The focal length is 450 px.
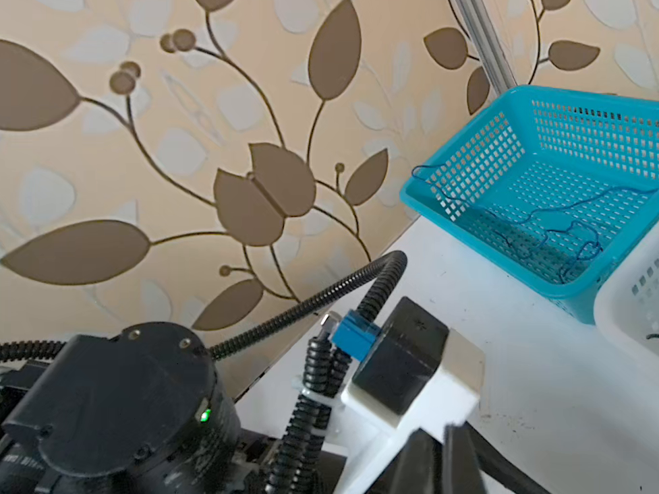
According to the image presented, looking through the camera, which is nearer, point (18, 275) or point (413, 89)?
point (18, 275)

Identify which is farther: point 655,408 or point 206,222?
point 206,222

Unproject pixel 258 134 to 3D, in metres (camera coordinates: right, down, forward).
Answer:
(-0.099, -0.161, 0.710)

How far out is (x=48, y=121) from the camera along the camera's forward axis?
0.625 meters

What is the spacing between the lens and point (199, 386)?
0.653 feet

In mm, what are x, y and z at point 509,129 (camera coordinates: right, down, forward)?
(285, -175, 662)

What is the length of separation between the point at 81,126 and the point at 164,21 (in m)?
0.159

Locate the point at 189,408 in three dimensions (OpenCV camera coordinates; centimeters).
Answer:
(-4.9, 5.5, 19.4)

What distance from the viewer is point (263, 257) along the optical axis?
0.775 meters

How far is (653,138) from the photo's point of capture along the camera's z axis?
1.480 feet

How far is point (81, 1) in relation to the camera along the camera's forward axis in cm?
59.3

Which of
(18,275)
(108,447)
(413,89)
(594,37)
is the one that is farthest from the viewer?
(413,89)

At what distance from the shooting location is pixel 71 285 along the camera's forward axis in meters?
0.696

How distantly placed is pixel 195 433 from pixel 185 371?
2.2cm

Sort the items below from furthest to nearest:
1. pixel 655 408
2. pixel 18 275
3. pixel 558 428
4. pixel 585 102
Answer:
1. pixel 18 275
2. pixel 585 102
3. pixel 558 428
4. pixel 655 408

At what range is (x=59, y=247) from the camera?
0.676 m

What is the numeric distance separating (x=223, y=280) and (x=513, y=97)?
20.62 inches

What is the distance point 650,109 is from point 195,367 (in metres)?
0.511

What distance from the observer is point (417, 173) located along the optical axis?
2.144ft

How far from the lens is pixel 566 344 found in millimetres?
449

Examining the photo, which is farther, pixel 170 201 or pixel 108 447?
pixel 170 201

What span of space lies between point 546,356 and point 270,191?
0.468m

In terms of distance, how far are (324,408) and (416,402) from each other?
2.26 inches
